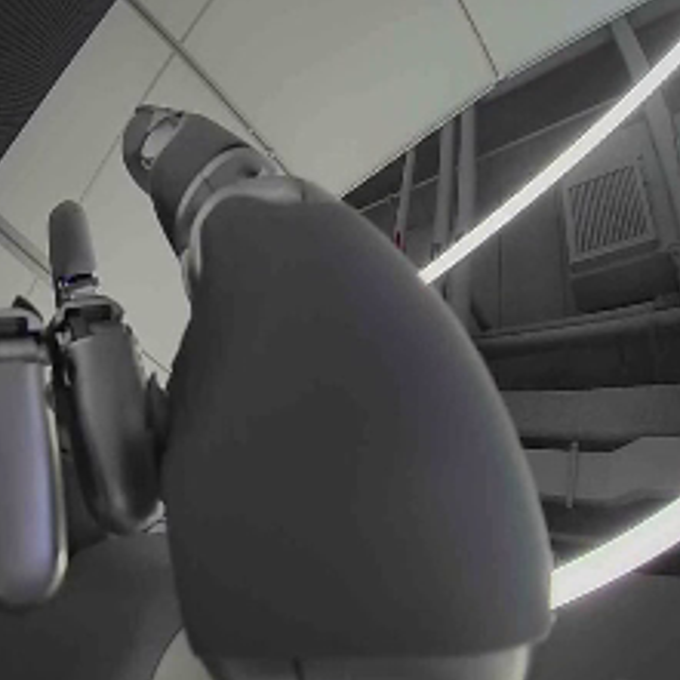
<question>How far is the surface at 20,32 located from the surface at 103,180?
(1) 4.8 ft
(2) 1.4 ft
(3) 8.8 ft
(4) 2.6 ft</question>
<answer>4</answer>
<question>Work out how far the surface at 546,423 is from the camera's viewpoint.
(1) 5.5 ft
(2) 7.9 ft</question>
<answer>2</answer>
<question>What's the z-distance of the surface at 420,35 from the camera?
(1) 2.3 ft
(2) 10.1 ft
(3) 4.9 ft</question>
<answer>3</answer>
<question>Which is closer to the camera if you compare the surface at 20,32 and the surface at 103,180?
(1) the surface at 103,180
(2) the surface at 20,32</question>
<answer>2</answer>
<question>What's the depth to the surface at 524,90?
(1) 11.9 ft
(2) 5.8 ft
(3) 2.9 ft</question>
<answer>1</answer>
<question>How far is the surface at 349,106 from where the picture was taken?
(1) 5.2 ft
(2) 3.6 ft
(3) 2.6 ft</question>
<answer>1</answer>
<question>how far away is the surface at 376,7 from the camera in this shot
(1) 8.2 ft
(2) 4.6 ft</question>
<answer>2</answer>
<question>What's the 3D distance the surface at 546,423 to the surface at 376,7?
(1) 6.5 ft
(2) 10.4 ft</question>
<answer>1</answer>
